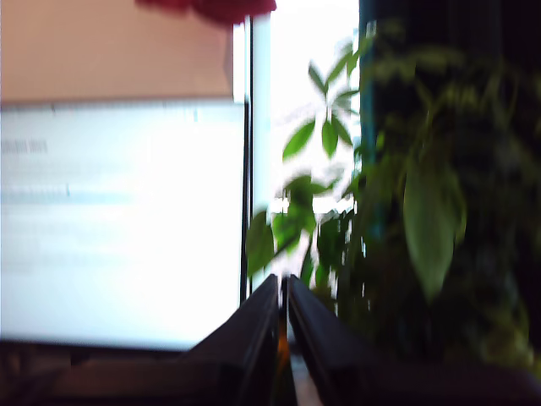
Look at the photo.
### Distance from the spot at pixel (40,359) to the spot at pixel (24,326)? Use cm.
19.4 cm

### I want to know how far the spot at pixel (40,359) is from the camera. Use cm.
63.6 cm

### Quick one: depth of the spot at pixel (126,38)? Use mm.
503 mm

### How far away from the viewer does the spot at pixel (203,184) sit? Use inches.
18.6 in

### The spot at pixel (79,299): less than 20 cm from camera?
nope

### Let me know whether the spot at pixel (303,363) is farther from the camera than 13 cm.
nope

